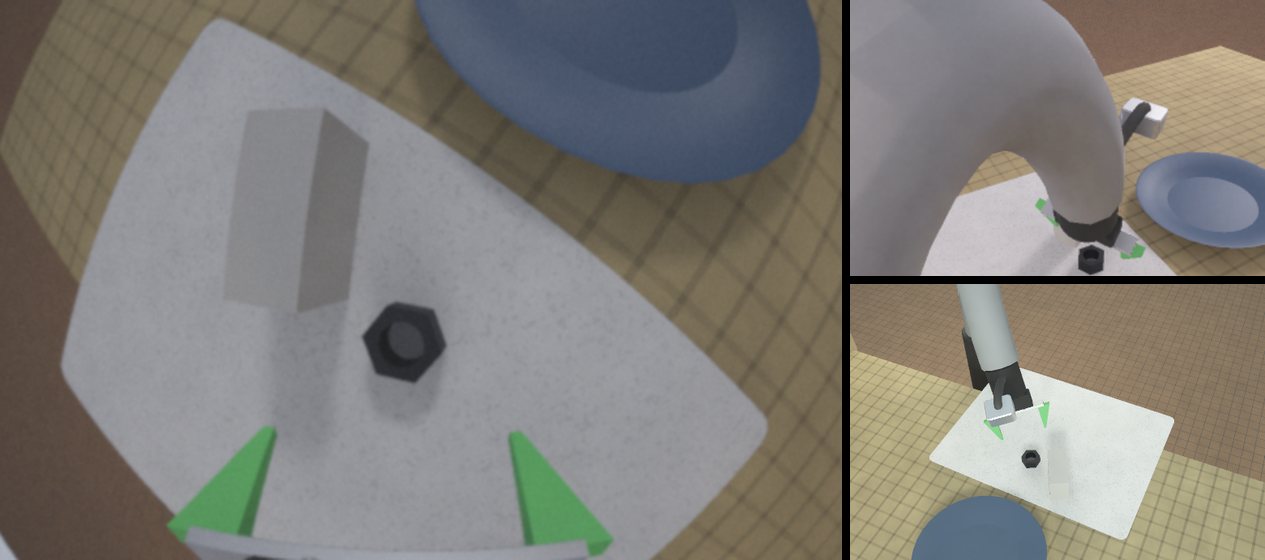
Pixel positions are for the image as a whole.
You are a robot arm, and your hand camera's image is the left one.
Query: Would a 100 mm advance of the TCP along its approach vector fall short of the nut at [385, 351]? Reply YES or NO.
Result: NO
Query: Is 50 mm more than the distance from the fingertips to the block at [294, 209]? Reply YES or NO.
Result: NO
